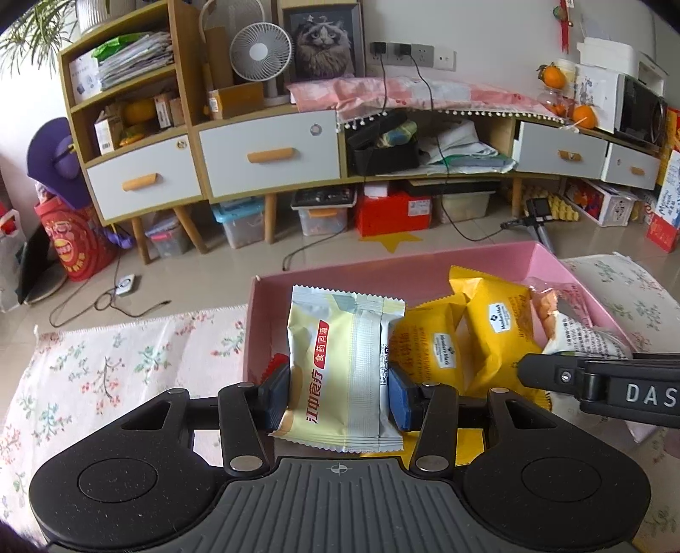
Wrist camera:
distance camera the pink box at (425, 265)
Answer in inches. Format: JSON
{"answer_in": 9}
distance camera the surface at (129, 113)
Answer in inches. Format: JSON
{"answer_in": 28}
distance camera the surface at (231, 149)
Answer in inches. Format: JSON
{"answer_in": 29}
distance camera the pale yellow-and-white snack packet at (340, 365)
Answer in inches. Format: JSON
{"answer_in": 6}
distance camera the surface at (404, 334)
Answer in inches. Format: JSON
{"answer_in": 6}
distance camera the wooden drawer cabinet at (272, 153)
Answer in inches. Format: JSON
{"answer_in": 30}
